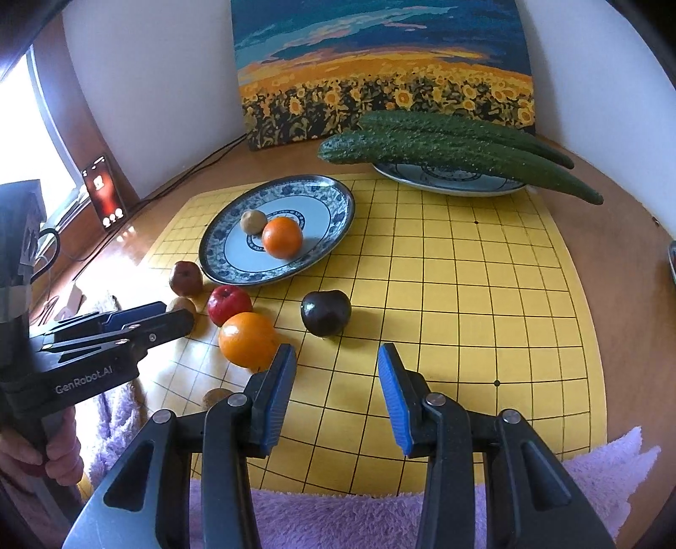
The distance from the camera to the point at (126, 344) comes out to 91mm.
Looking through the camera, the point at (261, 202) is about 261mm away.
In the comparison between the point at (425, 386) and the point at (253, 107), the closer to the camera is the point at (425, 386).
